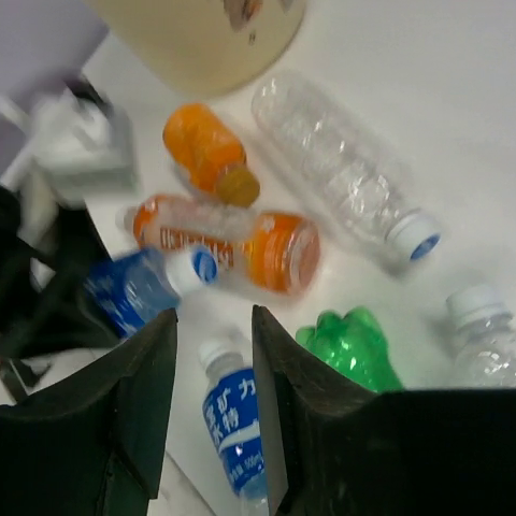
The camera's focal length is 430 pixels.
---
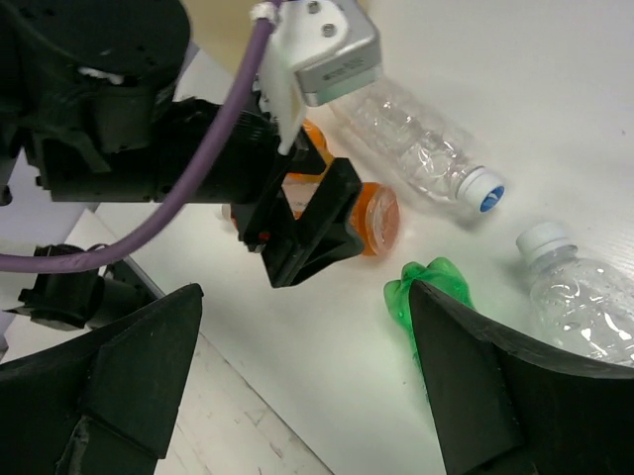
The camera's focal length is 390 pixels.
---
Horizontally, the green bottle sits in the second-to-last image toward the right.
